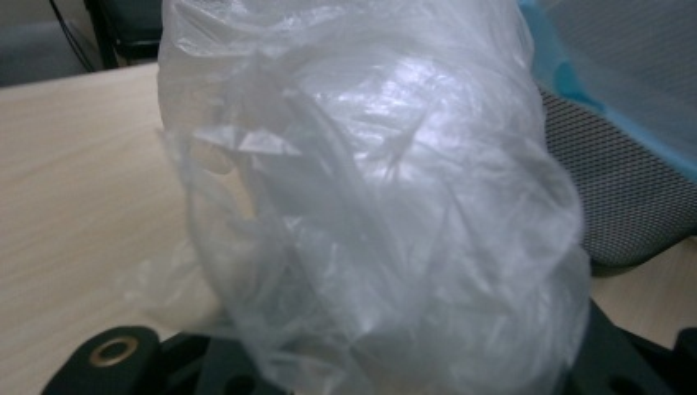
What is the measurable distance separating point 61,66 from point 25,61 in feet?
0.355

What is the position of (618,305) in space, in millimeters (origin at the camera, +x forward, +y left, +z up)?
(269, -205, -82)

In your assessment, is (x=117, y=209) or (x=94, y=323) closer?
(x=94, y=323)

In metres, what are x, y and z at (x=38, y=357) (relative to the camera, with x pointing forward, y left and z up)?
(0.172, 0.151, -0.078)

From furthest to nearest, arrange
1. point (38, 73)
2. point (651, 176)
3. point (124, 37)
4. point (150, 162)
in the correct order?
point (38, 73) > point (124, 37) > point (150, 162) > point (651, 176)

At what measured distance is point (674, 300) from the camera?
0.285 meters

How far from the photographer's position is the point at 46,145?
26.1cm

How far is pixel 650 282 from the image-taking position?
0.293 m

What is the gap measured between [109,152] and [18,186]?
0.188ft

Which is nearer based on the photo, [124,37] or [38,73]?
[124,37]

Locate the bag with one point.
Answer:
(370, 204)

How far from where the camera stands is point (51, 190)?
0.776 feet

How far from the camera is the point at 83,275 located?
203 millimetres

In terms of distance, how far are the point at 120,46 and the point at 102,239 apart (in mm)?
848

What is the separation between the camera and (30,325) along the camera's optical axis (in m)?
0.181

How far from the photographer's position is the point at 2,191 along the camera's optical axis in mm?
228

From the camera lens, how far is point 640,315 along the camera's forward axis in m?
0.267

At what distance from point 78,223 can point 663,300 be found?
431 millimetres
